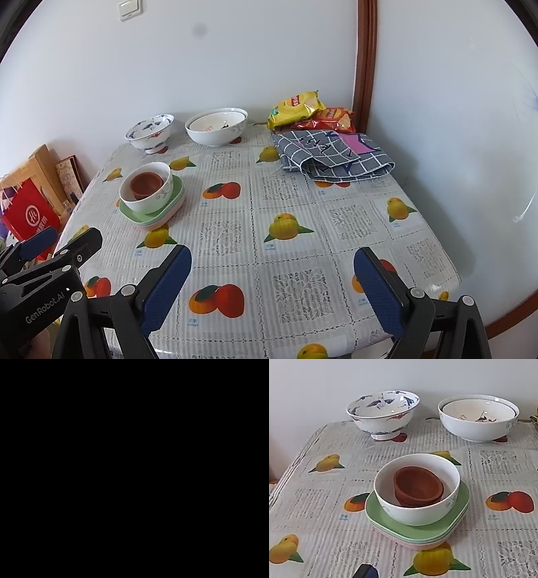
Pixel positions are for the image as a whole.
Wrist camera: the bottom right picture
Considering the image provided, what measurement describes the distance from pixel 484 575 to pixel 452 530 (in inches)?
2.97

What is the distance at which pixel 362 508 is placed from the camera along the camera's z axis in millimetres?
432

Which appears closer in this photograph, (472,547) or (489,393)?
(472,547)

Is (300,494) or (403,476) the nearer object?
(403,476)

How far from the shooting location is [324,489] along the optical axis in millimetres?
482

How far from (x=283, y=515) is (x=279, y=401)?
46.3 centimetres

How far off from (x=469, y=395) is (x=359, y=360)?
1.048 feet

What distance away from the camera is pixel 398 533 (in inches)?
12.77

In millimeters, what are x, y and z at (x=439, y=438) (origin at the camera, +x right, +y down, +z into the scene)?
(84, -72, 600)

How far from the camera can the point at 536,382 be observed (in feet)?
2.071

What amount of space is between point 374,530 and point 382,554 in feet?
0.163

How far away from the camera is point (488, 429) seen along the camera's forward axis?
515mm

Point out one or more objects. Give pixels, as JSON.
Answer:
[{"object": "wide white bowl", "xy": [478, 419]}, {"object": "blue-patterned footed bowl", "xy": [383, 413]}]

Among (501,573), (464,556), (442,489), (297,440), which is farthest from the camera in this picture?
(297,440)

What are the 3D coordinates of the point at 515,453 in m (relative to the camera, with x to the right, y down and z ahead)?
(0.240, -0.036, 0.509)

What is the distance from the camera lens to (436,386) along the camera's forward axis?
680 mm

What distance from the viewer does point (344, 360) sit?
0.664 meters

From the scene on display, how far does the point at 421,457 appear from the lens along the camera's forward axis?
1.320 feet
